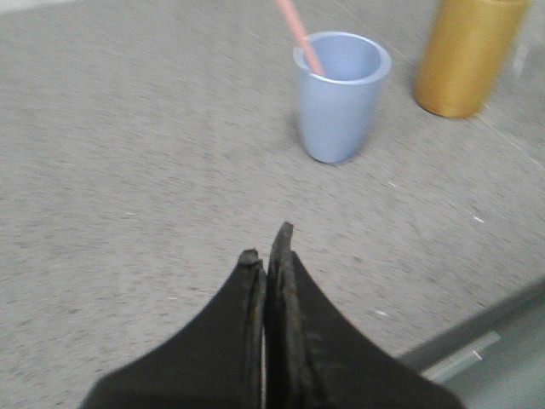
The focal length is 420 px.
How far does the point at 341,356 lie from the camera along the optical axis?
0.226ft

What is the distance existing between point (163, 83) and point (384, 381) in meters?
0.499

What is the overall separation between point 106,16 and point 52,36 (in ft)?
0.272

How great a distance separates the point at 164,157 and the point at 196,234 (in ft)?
0.345

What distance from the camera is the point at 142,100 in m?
0.489

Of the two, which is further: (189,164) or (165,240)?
(189,164)

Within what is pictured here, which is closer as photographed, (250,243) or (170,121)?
(250,243)

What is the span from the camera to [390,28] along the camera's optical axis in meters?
0.613

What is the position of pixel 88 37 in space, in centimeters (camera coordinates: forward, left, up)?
(57.8, 25.3, 20.3)

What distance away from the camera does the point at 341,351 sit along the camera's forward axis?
2.77 inches

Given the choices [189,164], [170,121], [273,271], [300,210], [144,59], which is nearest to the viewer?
[273,271]

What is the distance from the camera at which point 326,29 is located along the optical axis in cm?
60.8

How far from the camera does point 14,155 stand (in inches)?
16.73

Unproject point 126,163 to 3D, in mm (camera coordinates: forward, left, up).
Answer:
(421, 147, 22)

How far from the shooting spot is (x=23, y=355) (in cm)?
29.4

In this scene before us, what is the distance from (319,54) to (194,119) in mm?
160

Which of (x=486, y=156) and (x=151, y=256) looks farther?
(x=486, y=156)

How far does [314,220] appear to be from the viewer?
377mm

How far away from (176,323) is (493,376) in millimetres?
229

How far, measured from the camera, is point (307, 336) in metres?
0.074

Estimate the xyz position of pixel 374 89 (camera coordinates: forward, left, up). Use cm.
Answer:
(35.2, -8.5, 8.0)

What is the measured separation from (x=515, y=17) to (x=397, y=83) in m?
0.149

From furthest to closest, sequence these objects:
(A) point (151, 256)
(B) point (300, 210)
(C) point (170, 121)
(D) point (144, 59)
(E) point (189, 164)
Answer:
(D) point (144, 59) > (C) point (170, 121) > (E) point (189, 164) > (B) point (300, 210) > (A) point (151, 256)
